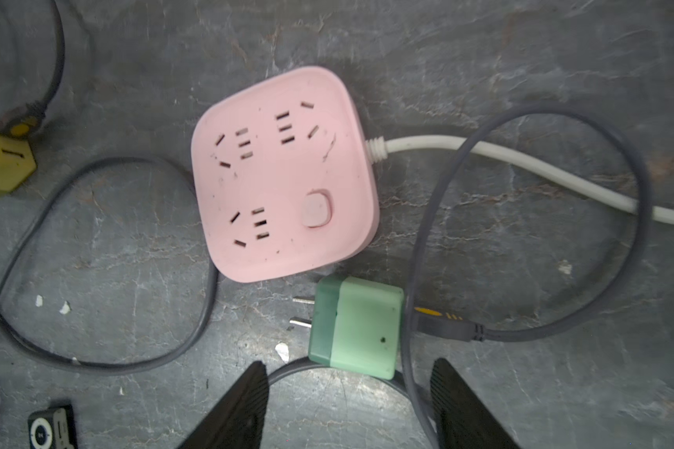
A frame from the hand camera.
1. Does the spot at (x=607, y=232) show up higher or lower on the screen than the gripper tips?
higher
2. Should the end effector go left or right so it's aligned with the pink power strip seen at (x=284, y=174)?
left
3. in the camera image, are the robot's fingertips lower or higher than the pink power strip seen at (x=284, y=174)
lower
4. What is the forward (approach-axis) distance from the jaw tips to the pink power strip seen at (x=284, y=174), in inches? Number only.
2.7
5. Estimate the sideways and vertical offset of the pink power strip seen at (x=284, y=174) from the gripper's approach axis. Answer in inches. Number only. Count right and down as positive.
(-1.2, -2.0)
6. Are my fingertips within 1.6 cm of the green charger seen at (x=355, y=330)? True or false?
false
